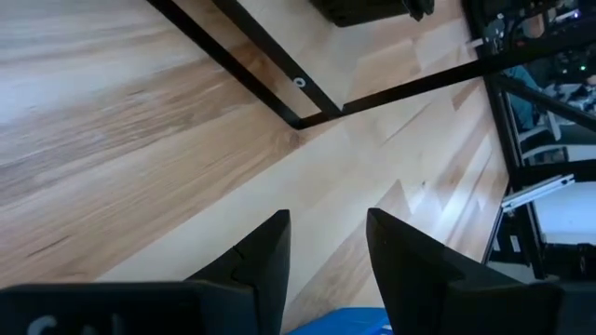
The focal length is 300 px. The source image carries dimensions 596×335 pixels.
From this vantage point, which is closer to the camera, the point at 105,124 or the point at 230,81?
the point at 105,124

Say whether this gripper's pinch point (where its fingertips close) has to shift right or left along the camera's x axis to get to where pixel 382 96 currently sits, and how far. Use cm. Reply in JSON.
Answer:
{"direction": "right", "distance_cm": 3.8}

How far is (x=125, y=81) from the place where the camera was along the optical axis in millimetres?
150

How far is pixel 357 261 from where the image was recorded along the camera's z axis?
262mm

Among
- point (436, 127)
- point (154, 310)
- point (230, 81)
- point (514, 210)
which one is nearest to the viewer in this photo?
point (154, 310)

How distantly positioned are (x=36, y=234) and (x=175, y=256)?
58 millimetres

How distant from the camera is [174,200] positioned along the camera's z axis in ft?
0.526

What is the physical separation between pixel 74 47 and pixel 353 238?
0.226 meters

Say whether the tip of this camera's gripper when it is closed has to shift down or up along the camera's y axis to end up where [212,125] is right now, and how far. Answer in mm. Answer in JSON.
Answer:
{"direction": "up", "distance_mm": 47}

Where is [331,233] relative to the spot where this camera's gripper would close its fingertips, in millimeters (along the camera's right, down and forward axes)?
(14, 31, 133)

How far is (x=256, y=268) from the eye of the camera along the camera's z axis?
64 mm

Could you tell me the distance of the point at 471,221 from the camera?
47.0 centimetres

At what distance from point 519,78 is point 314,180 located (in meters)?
0.598

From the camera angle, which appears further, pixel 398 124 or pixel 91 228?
pixel 398 124

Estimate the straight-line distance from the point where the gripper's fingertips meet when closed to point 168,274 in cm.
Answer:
9.6

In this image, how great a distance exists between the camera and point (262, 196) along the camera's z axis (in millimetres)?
200

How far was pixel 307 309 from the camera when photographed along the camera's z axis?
0.709 ft

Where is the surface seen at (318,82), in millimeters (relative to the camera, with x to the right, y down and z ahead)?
(11, -54, 185)

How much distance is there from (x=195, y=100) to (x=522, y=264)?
2.806 feet

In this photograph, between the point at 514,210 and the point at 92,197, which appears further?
the point at 514,210

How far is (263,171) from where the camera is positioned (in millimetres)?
203

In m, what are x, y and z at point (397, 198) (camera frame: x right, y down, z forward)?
(0.103, 0.030, 0.321)

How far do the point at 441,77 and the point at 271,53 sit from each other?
0.092m

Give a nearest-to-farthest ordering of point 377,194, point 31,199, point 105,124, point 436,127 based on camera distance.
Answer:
point 31,199, point 105,124, point 377,194, point 436,127

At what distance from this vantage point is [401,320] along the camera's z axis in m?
0.078

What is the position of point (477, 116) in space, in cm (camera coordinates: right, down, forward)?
(33.0, -10.1, 56.0)

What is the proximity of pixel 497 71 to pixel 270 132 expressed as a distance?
0.445 ft
